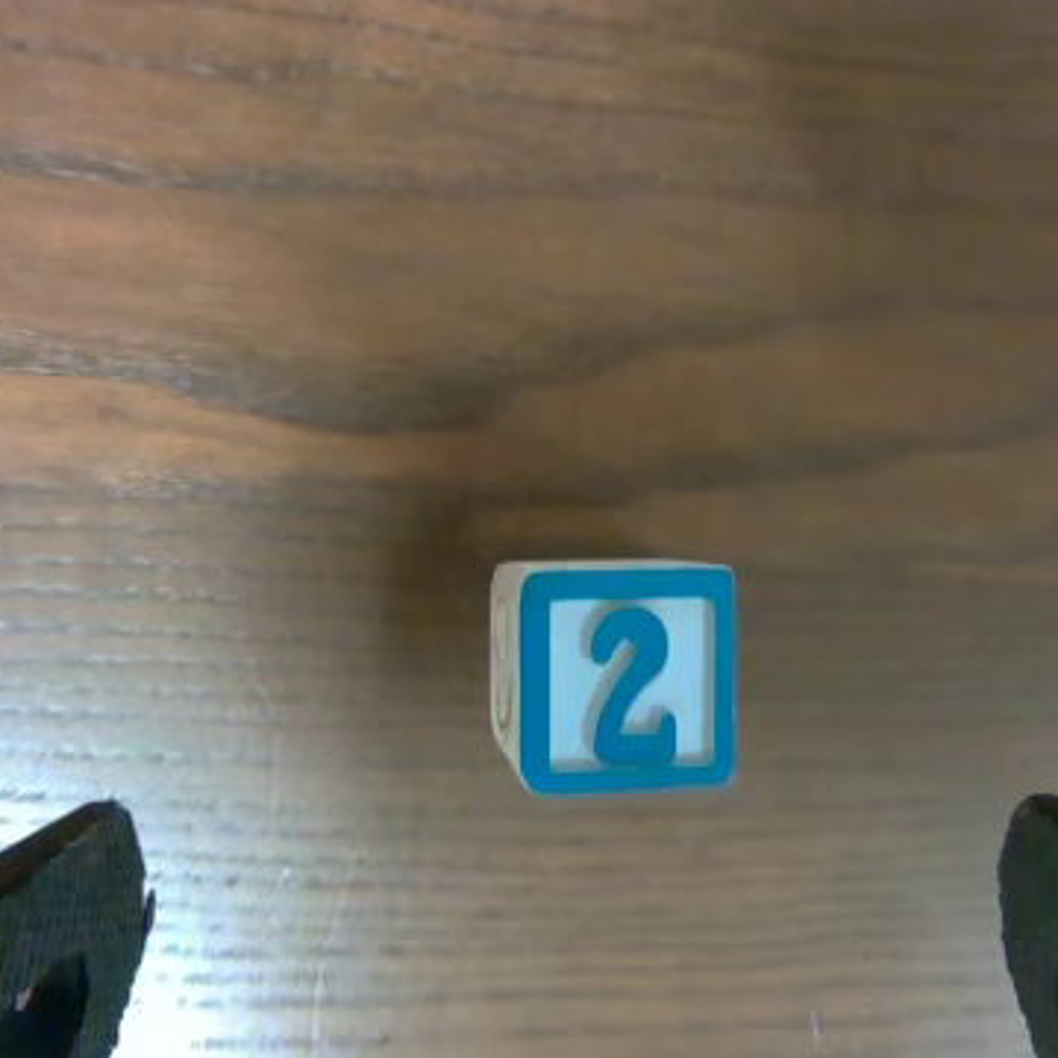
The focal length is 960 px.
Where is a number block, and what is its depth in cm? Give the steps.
Position in the image: (609, 630)
Endpoints: (614, 562), (614, 792)
Size in pixels = 792 - 562 = 230 px
Physical size ≈ 3.0 cm
Distance from the camera = focal length * physical size / size in pixels = 960 * 3.0 / 230 = 12.5 cm
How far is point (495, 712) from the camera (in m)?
0.148
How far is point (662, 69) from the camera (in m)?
0.160
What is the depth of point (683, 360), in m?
0.159
